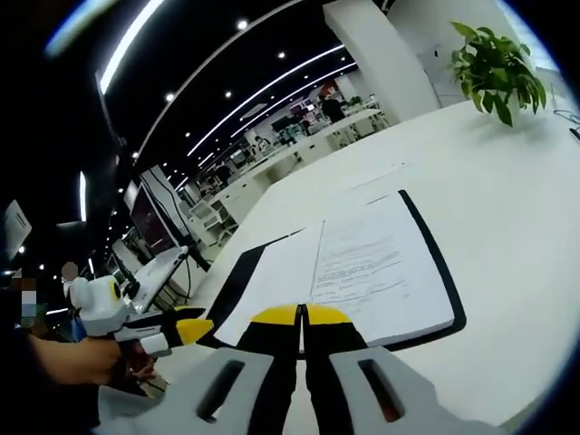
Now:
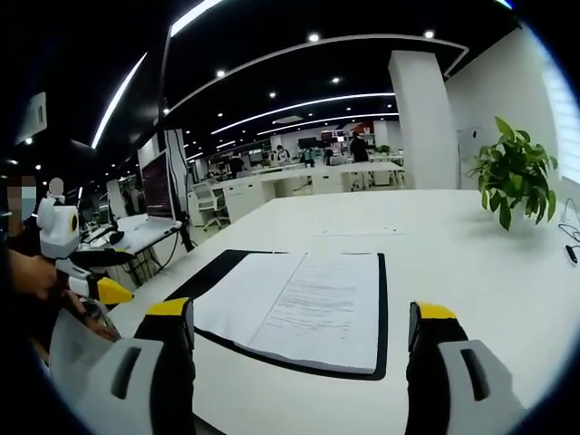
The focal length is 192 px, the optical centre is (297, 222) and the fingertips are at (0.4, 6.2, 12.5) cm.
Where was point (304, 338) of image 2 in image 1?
[361, 314]
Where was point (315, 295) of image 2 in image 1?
[352, 261]
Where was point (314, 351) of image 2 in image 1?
[379, 324]
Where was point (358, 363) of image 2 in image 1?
[435, 319]
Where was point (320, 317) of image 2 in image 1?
[367, 283]
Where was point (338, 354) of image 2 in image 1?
[409, 318]
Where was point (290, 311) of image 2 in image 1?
[331, 289]
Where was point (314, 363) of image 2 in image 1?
[387, 339]
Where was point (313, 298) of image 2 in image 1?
[351, 265]
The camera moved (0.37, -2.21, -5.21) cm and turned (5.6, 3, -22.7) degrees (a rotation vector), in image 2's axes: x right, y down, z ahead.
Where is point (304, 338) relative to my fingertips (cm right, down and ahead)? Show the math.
In image 1: (361, 314)
Lens distortion: too large to triangulate
Estimated depth ≈ 24.2 cm
Right of the camera ≈ 1.1 cm
Down from the camera ≈ 16.9 cm
Offset = (right, down, depth) − fingertips = (1.1, 16.9, 24.2) − (0.4, 6.2, 12.5) = (0.7, 10.7, 11.7) cm
Would closing now pinch that exact spot? no
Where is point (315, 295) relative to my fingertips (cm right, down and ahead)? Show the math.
In image 1: (352, 261)
Lens distortion: small
With the camera's turn undone = (352, 261) rotated by (-5.6, -3, 22.7) degrees = (320, 297)
Shift in x = 320 − 315 = 5 px, too small to triangulate
Estimated depth ≈ 33.1 cm
Right of the camera ≈ 3.3 cm
Down from the camera ≈ 13.5 cm
Offset = (right, down, depth) − fingertips = (3.3, 13.5, 33.1) − (0.4, 6.2, 12.5) = (2.9, 7.3, 20.6) cm
Would closing now pinch that exact spot? no
